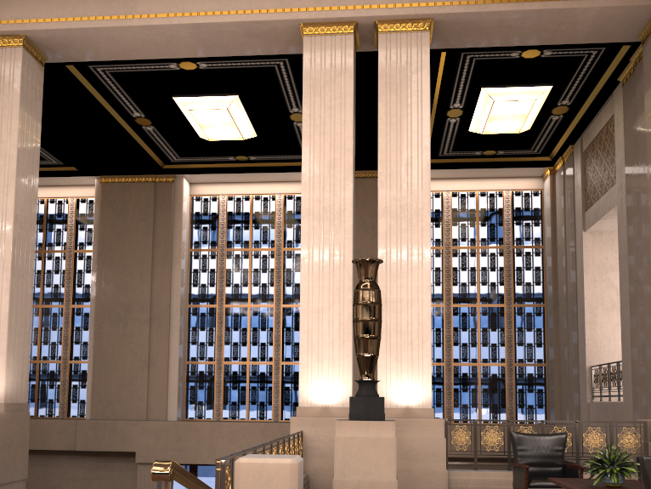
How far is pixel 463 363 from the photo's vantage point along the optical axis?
16.8m

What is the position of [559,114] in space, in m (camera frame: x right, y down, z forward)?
(4.33, -2.38, 14.32)

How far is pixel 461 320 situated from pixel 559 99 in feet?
18.1

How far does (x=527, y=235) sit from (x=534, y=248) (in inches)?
13.4

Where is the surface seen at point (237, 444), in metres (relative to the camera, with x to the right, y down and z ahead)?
(-1.91, 4.32, 15.86)

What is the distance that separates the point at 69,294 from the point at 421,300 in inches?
430

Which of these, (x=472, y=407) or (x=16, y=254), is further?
(x=472, y=407)

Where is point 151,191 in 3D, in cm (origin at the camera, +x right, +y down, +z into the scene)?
(-404, -121, 1755)

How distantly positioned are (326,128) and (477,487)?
513 centimetres

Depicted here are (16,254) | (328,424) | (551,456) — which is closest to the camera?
(551,456)

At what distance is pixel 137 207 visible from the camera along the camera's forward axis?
57.4ft

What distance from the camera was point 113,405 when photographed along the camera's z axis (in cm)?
1657

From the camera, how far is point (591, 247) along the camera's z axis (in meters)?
14.6

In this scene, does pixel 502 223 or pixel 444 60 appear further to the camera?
pixel 502 223

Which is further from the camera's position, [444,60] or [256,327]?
[256,327]

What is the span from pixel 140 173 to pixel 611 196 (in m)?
10.2

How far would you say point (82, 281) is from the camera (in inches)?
705

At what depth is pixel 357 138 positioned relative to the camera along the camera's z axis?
49.7 ft

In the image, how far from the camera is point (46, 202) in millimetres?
18386

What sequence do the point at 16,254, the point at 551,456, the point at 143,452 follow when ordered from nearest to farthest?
the point at 551,456 < the point at 16,254 < the point at 143,452

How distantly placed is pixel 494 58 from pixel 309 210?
13.7ft

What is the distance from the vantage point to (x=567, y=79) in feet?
42.1

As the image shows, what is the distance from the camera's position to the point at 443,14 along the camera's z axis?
10.5 metres
